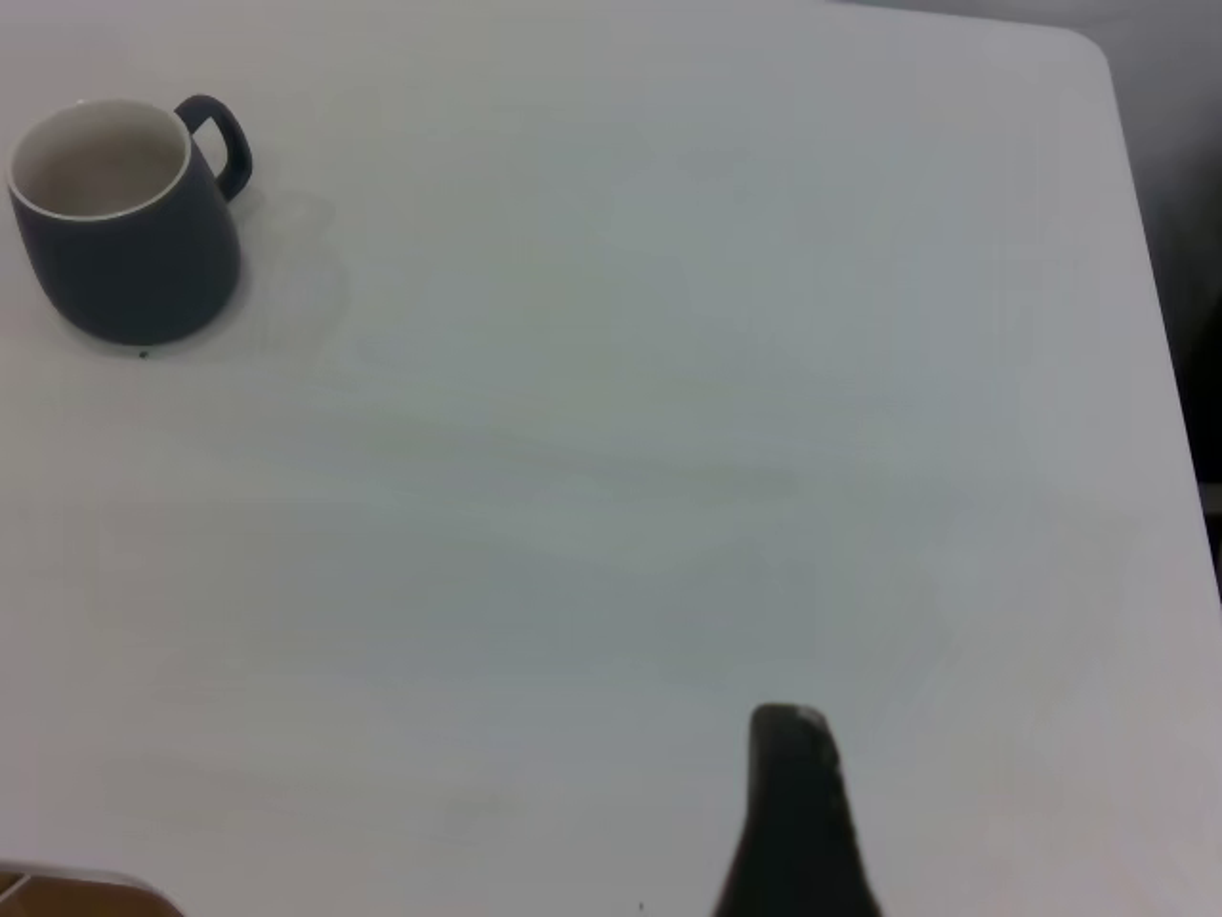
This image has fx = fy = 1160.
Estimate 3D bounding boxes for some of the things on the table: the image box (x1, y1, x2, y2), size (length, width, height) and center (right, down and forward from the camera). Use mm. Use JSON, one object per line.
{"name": "dark blue mug", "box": [8, 96, 252, 346], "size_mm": [130, 77, 95], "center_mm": [-217, -120, 569]}

